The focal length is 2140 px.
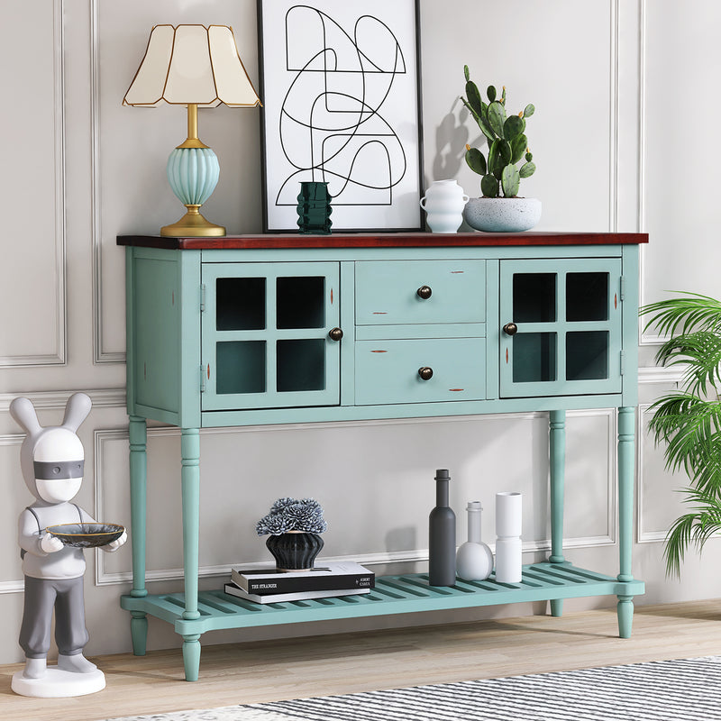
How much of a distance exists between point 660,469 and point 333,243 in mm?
2025

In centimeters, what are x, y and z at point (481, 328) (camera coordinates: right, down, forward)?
(32, -8, 564)

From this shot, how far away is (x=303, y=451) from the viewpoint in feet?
20.4

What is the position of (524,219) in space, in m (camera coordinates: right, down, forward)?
(0.47, -0.40, 6.11)

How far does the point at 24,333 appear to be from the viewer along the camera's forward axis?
18.7 feet

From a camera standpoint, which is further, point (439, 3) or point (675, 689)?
point (439, 3)

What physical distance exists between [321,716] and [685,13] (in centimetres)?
291

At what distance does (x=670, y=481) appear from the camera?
6.98 m

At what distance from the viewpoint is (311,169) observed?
606cm

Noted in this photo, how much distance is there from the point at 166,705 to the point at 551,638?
148cm

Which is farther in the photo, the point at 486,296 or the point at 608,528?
the point at 608,528

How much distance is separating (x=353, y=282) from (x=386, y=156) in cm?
89

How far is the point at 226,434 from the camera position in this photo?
6054mm

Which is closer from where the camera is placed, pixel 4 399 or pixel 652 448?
pixel 4 399

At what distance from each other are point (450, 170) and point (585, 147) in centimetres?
52

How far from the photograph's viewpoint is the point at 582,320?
228 inches

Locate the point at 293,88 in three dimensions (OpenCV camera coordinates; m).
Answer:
(-0.19, -0.77, 6.02)

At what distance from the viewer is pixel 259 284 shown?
528cm

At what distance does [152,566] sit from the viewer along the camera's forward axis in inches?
236

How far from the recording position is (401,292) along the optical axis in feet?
18.0

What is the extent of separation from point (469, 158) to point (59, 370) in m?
1.40
